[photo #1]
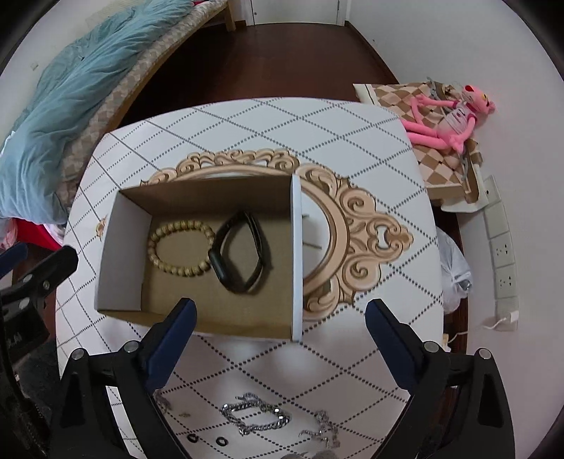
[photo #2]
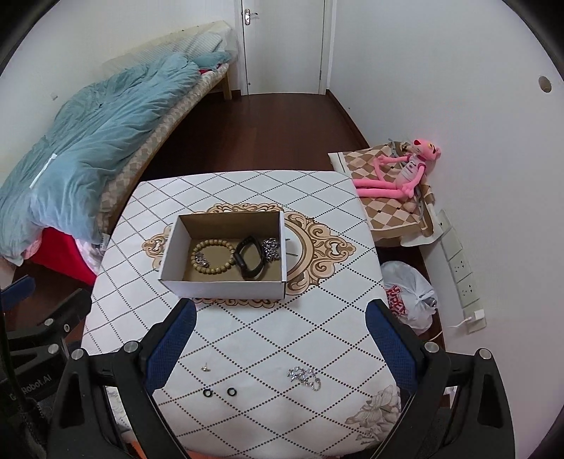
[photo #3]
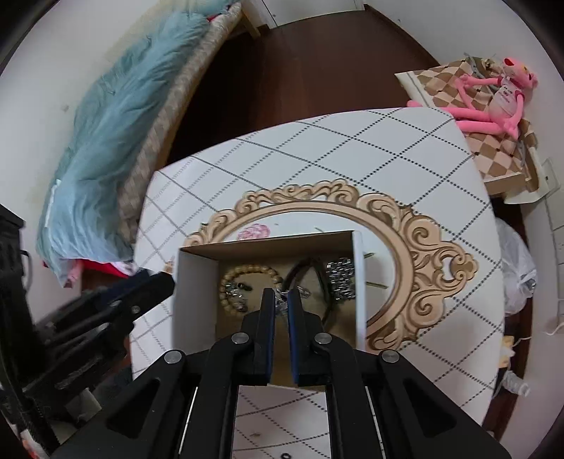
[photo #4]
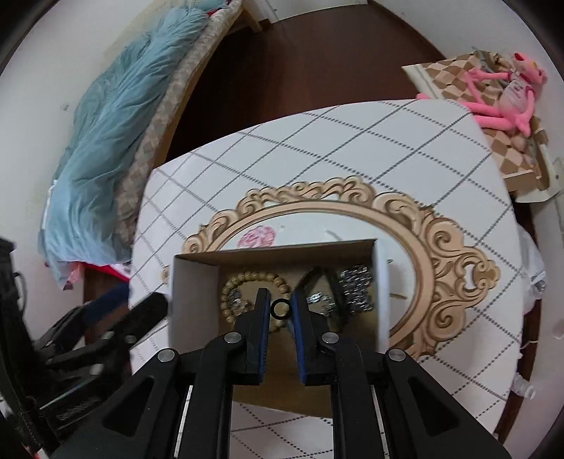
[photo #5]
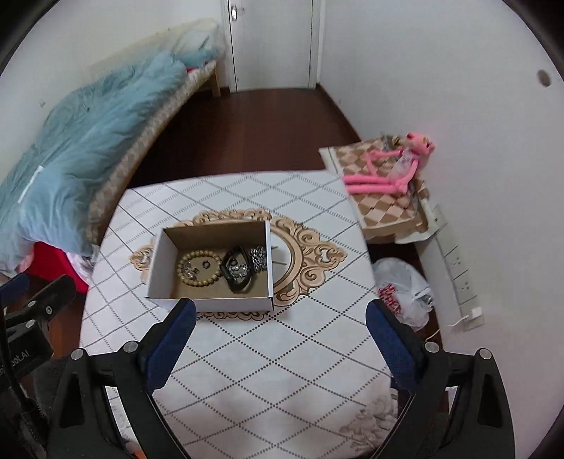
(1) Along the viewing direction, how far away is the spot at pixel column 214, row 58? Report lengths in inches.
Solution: Roughly 53 in
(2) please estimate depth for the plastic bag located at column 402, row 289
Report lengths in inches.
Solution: Roughly 24 in
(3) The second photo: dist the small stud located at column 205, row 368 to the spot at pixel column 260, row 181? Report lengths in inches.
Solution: Roughly 15 in
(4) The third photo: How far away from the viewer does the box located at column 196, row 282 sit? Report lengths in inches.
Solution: Roughly 9 in
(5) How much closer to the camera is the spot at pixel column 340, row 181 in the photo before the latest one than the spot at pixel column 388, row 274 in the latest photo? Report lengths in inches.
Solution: 19 in
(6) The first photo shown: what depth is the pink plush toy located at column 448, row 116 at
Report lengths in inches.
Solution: Roughly 17 in
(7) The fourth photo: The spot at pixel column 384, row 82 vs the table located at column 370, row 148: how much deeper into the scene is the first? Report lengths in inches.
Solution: Roughly 20 in
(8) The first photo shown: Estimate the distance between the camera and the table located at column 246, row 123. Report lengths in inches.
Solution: Roughly 11 in
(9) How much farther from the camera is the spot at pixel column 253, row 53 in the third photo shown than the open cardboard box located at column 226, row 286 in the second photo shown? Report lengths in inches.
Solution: 38 in
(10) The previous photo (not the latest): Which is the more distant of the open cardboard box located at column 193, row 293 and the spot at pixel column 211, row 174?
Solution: The spot at pixel column 211, row 174
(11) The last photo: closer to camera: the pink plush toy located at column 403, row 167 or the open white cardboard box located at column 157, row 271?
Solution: The open white cardboard box
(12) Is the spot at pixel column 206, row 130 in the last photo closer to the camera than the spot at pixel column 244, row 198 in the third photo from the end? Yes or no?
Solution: No
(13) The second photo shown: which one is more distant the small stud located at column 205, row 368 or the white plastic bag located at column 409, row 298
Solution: The white plastic bag
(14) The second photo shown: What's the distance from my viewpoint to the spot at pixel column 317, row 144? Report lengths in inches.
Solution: Roughly 54 in
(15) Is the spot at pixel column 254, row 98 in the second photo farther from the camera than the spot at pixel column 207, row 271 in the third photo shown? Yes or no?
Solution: Yes
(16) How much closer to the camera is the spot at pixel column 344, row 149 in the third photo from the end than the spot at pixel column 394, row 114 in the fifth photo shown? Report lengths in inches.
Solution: 21 in
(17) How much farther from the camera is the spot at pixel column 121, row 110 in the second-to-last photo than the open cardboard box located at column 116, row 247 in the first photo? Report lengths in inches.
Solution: 9 in
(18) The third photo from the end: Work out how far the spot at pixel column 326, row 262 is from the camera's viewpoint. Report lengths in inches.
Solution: Roughly 8 in
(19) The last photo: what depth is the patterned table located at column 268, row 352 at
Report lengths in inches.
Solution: Roughly 11 in
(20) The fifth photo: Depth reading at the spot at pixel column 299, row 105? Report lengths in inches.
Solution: Roughly 66 in
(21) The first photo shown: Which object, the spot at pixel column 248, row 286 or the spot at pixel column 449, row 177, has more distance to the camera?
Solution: The spot at pixel column 449, row 177
